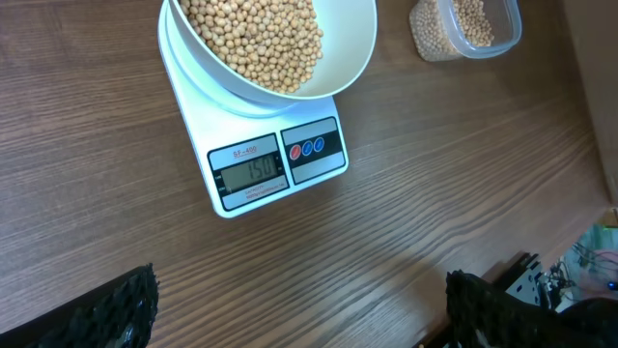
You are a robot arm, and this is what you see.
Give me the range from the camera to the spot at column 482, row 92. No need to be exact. 51 cm.
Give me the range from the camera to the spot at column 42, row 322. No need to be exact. 6 cm.
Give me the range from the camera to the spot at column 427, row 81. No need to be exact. 44 cm.
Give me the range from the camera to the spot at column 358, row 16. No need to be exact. 28 cm.
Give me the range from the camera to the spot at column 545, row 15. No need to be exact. 64 cm.
